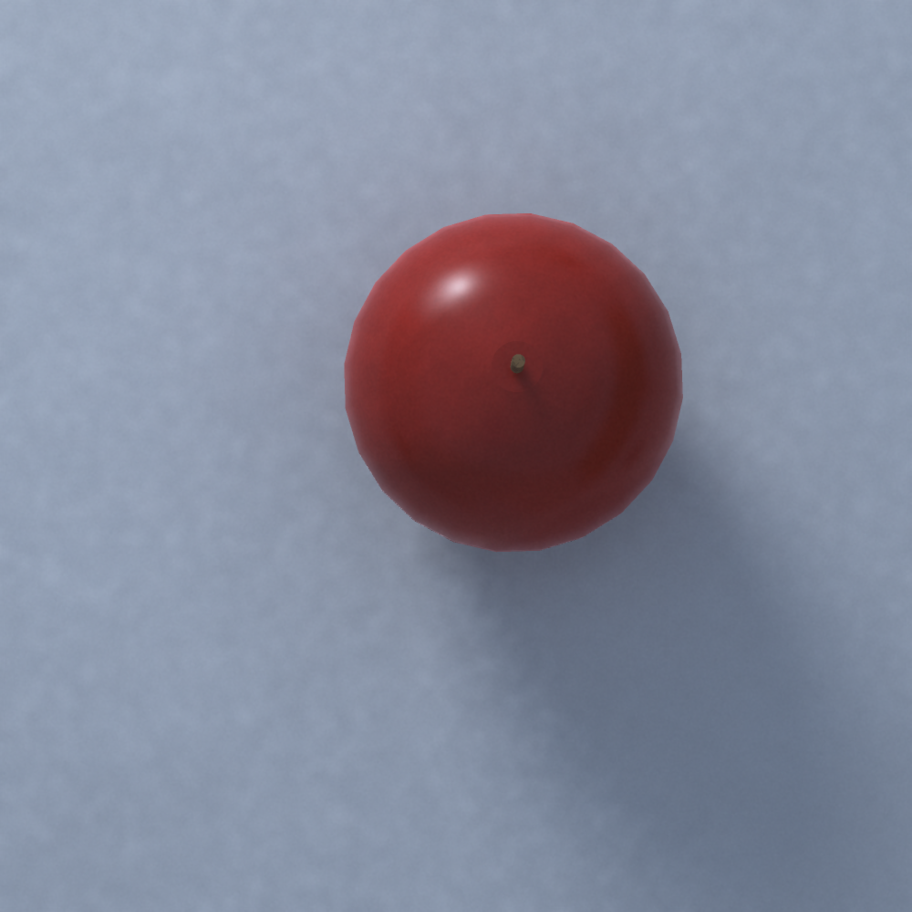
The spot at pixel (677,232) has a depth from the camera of 56.2 centimetres.
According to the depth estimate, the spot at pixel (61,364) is 56.0 centimetres from the camera.
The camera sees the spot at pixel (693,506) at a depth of 55.8 centimetres.
